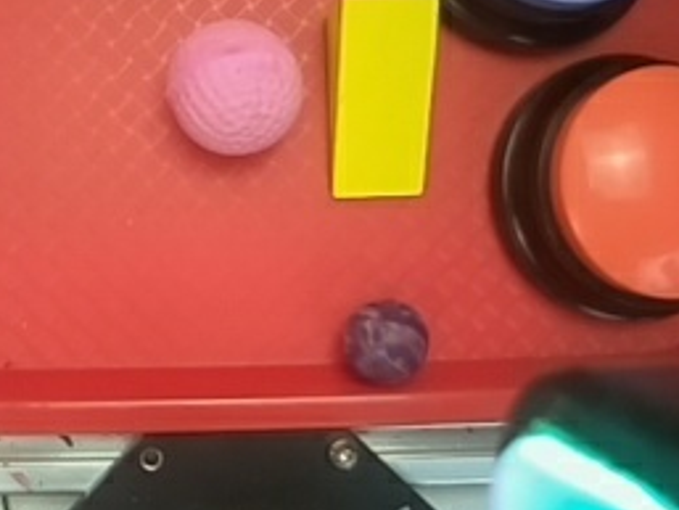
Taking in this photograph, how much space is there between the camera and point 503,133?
0.30 meters

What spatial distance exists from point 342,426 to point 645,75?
140mm

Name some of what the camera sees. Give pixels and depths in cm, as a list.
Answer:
- red tray (35, 344): 26.7 cm
- dimpled pink ball (239, 91): 24.7 cm
- yellow wedge (387, 91): 27.3 cm
- purple marble (387, 339): 27.3 cm

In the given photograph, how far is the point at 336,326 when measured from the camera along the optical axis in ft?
0.94

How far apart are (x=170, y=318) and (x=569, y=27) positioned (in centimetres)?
15.6

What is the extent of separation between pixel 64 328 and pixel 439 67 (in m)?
0.15

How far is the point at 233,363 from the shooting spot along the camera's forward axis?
281mm

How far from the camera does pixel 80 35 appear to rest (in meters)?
0.27

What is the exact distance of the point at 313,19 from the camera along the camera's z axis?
0.28 meters

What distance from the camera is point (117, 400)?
10.30 inches

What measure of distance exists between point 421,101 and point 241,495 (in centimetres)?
13.3

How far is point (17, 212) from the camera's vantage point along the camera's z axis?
0.27 m

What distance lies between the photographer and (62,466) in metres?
0.27

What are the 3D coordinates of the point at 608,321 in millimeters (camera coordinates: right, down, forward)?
(88, 22, 305)

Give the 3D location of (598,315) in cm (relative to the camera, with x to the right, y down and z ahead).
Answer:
(8.3, 2.0, 29.9)
